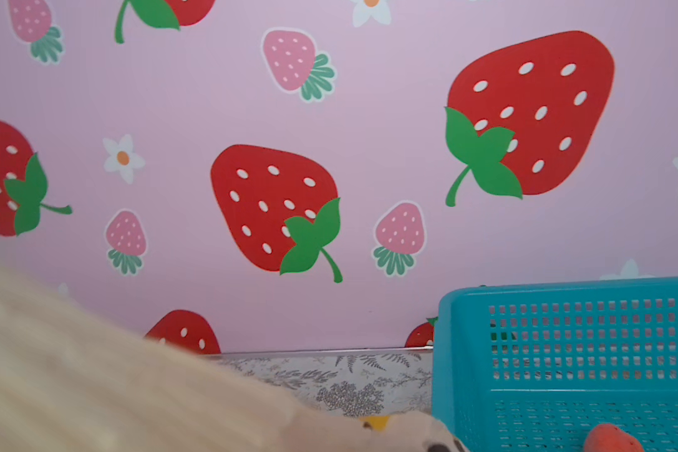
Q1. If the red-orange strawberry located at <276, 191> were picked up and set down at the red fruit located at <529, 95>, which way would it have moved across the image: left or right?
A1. right

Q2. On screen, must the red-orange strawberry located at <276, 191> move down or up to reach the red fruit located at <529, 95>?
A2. up

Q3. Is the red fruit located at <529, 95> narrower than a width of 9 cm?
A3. No

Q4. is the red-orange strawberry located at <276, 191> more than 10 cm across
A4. Yes

